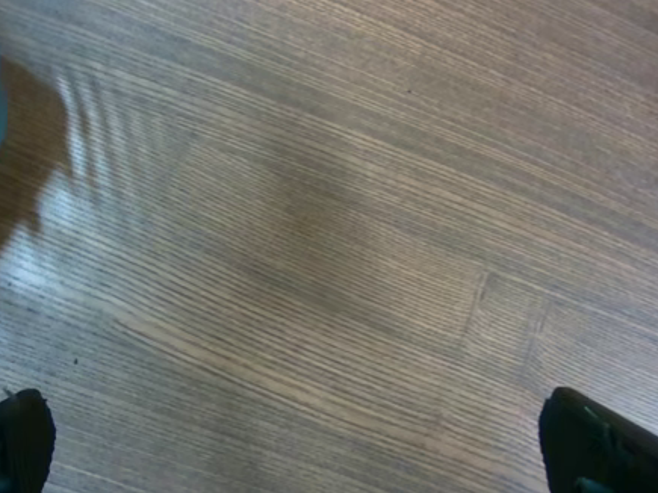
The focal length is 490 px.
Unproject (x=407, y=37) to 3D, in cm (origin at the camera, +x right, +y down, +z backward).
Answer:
(4.4, -11.7, -27.6)

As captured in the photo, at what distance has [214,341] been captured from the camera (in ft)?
0.73

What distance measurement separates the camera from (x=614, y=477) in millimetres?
77

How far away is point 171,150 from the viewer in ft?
0.77

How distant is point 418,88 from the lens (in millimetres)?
272

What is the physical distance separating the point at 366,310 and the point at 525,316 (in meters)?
0.09

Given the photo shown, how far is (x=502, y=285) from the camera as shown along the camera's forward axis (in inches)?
10.26

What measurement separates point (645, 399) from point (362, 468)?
0.16 meters

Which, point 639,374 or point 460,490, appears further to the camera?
point 639,374

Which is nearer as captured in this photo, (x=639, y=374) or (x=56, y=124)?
(x=56, y=124)

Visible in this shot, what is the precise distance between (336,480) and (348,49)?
0.22m

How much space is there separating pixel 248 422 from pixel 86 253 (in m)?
0.11

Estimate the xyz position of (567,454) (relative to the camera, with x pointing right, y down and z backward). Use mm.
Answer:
(42, 37, -89)

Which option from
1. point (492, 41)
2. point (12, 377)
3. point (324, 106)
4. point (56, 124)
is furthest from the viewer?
point (492, 41)

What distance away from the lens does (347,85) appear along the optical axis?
0.26 m

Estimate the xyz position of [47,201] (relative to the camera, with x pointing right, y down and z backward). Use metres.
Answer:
(-0.130, -0.021, -0.218)

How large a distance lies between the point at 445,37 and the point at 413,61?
2.6cm

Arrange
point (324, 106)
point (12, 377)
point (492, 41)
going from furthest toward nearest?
point (492, 41)
point (324, 106)
point (12, 377)

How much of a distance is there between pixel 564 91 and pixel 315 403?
0.23m

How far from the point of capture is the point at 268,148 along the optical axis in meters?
0.25

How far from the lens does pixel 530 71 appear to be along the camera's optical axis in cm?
29.0

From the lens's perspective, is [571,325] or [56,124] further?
[571,325]

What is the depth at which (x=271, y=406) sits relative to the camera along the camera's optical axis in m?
0.22
